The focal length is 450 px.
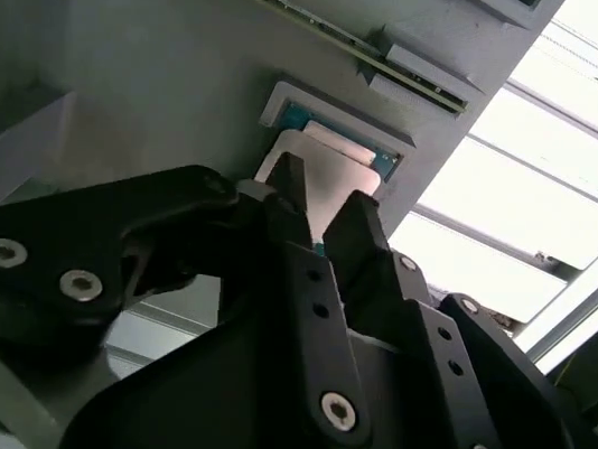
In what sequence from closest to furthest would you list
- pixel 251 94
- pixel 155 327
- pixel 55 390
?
pixel 55 390, pixel 251 94, pixel 155 327

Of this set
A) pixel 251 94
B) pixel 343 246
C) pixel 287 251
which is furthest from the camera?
pixel 251 94

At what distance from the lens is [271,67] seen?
16.1 centimetres

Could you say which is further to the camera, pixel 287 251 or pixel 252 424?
pixel 287 251

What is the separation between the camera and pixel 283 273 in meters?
0.089

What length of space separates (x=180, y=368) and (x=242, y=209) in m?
0.051

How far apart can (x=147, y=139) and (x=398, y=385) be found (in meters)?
0.137

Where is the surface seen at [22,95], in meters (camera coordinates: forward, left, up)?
(0.153, 0.098, 0.046)

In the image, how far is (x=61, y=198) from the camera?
8.3 cm

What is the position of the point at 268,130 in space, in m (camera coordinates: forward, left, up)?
(0.173, 0.012, 0.037)

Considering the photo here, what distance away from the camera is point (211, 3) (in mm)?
150

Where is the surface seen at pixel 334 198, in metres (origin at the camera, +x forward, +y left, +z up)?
(0.173, -0.014, 0.010)

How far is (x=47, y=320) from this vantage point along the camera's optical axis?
63 millimetres

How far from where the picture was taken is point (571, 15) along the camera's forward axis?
0.156 metres

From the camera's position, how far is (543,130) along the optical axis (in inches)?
7.04

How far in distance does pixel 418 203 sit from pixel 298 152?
65 millimetres

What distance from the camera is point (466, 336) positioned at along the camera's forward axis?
4.41 inches

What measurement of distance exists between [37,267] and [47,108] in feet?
0.364

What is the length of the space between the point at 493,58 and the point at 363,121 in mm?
51

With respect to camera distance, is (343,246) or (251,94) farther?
(251,94)

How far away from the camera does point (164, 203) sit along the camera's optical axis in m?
0.098

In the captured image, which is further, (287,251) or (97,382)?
(287,251)
